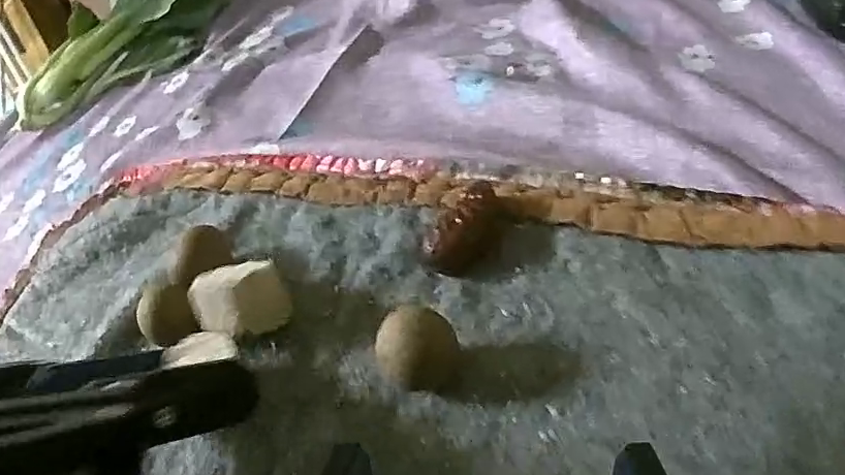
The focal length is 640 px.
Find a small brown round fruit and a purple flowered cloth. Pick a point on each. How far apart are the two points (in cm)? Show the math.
Small brown round fruit: pixel (415, 347), depth ≈ 16.4 cm
Purple flowered cloth: pixel (473, 21), depth ≈ 32.6 cm
Difference in the image plane ≈ 16.6 cm
Depth difference = 32.6 − 16.4 = 16.2 cm
Total distance = √(difference in the image plane² + depth difference²) = √(16.6² + 16.2²) = 23.2 cm
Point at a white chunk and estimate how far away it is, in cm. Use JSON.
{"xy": [238, 299], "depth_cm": 18.3}
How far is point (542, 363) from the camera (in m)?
0.174
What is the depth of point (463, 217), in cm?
19.7
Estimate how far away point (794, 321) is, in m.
0.162
